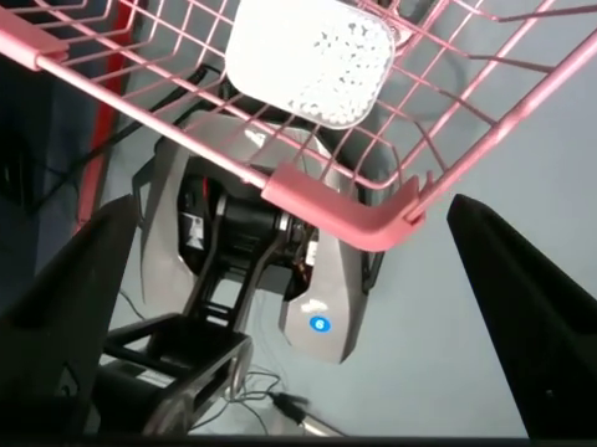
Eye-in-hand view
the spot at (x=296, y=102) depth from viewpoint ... 24.0 cm
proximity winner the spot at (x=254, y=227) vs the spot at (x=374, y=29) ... the spot at (x=374, y=29)
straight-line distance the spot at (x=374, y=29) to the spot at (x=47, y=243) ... 140.7 cm
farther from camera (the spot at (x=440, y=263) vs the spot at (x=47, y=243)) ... the spot at (x=47, y=243)
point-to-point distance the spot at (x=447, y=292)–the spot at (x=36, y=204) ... 125.5 cm
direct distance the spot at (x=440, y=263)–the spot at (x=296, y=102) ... 95.7 cm
